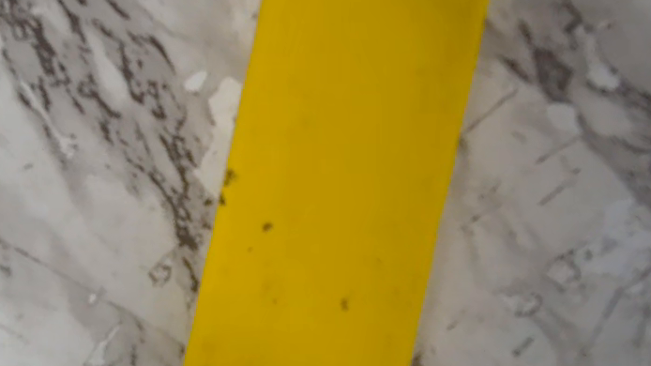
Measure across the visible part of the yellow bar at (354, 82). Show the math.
Real size ≈ 2.9 cm
Edge pixels: (250, 60), (463, 106)
Apparent size = √((463 - 250)² + (106 - 60)²) = 218 px
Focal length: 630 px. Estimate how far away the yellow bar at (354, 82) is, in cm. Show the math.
Distance = focal length · real size / apparent size = 630 · 2.9 / 218 = 8.4 cm
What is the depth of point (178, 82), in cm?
9.9
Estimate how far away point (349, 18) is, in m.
0.08
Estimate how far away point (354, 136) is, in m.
0.08
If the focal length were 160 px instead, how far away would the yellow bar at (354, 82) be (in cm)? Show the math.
Distance = focal length · real size / apparent size = 160 · 2.9 / 218 = 2.1 cm
